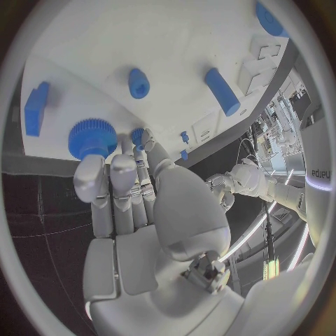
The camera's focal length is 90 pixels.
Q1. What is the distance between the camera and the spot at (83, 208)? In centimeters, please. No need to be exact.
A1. approximately 47 centimeters

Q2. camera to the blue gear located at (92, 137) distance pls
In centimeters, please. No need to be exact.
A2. approximately 8 centimeters

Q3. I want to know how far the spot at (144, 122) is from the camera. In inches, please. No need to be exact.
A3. approximately 5 inches

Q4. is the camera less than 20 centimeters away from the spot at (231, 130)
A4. no

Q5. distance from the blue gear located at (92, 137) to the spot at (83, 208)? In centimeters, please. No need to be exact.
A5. approximately 67 centimeters

